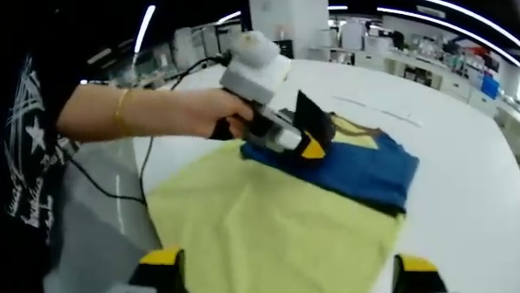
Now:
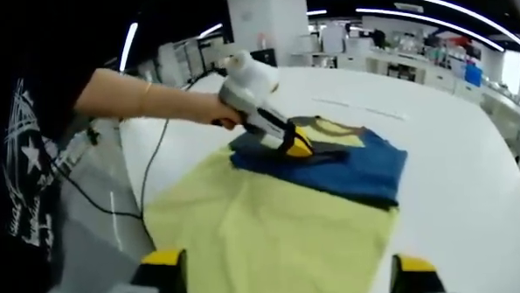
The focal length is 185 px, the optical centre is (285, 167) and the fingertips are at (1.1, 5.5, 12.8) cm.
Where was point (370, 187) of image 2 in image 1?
[379, 192]
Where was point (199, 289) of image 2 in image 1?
[199, 285]
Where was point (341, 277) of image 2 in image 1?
[343, 280]
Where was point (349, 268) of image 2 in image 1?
[351, 272]
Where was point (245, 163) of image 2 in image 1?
[255, 154]
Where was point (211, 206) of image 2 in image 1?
[217, 197]
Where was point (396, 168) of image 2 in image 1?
[406, 174]
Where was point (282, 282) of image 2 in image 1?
[283, 281]
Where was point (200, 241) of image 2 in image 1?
[203, 233]
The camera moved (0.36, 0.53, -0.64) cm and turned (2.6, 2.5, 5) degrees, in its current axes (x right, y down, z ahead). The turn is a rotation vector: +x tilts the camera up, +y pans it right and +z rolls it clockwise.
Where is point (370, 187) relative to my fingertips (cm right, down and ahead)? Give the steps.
Match in image 1: (379, 192)
Lens distortion: small
With the camera's turn undone = (379, 192) rotated by (-2.6, -2.5, -5) degrees = (372, 192)
Disparity in y = 192 - 187 = 5 px, too small to triangulate
Depth ≈ 24.6 cm
Right of the camera ≈ 12.2 cm
Down from the camera ≈ 2.9 cm
From the fingertips = (right, down, depth) - fingertips = (12.2, 2.9, 24.6) - (1.1, 5.5, 12.8) = (11.1, -2.6, 11.8) cm
Would the fingertips close on that exact spot? no
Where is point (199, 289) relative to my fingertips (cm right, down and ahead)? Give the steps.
Match in image 1: (199, 285)
Lens distortion: too large to triangulate
Depth ≈ 16.5 cm
Right of the camera ≈ -10.1 cm
Down from the camera ≈ 14.4 cm
From the fingertips = (right, down, depth) - fingertips = (-10.1, 14.4, 16.5) - (1.1, 5.5, 12.8) = (-11.2, 8.9, 3.7) cm
Would the fingertips close on that exact spot? no
